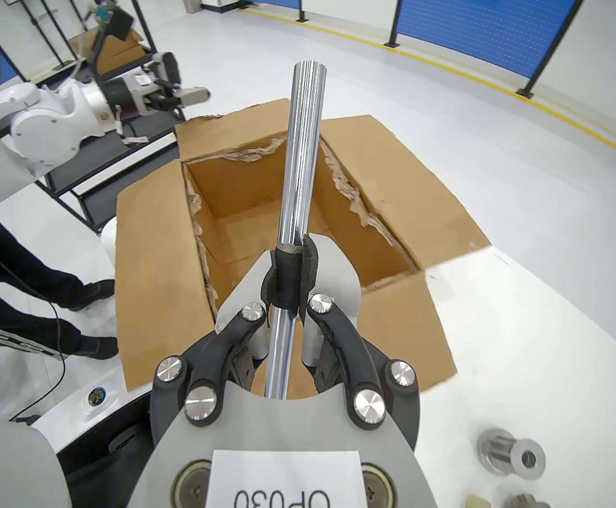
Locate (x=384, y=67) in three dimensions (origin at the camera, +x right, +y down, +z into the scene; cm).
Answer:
(85.8, -175.1, 210.1)

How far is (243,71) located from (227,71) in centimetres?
16.8

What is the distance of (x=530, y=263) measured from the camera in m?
1.066

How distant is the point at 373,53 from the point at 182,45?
229.2 centimetres

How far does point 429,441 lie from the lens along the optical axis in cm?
30.3

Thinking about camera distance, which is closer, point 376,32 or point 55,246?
point 55,246

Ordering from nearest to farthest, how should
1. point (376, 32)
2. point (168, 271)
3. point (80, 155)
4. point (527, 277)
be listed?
point (168, 271)
point (527, 277)
point (80, 155)
point (376, 32)

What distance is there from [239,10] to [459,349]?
16.245ft

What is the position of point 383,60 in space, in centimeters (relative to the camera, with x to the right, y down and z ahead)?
(87.7, -188.2, 217.6)

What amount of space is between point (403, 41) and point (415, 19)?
0.240m

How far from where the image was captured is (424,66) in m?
2.099

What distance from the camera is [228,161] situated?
401 mm

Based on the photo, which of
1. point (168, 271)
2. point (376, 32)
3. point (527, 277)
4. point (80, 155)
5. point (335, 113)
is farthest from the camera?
point (376, 32)

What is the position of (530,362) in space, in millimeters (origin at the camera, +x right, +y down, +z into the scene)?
(378, 181, 336)

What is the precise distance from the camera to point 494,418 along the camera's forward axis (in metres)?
0.307

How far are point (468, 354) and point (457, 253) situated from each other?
0.204 m

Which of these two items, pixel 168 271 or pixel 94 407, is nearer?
pixel 168 271

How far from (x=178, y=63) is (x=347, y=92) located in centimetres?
193.1

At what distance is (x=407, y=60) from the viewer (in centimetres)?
216.4

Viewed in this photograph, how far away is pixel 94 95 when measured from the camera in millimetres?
324

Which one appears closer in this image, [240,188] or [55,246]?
[240,188]

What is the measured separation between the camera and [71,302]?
1027mm

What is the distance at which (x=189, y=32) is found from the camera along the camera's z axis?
9.620 ft
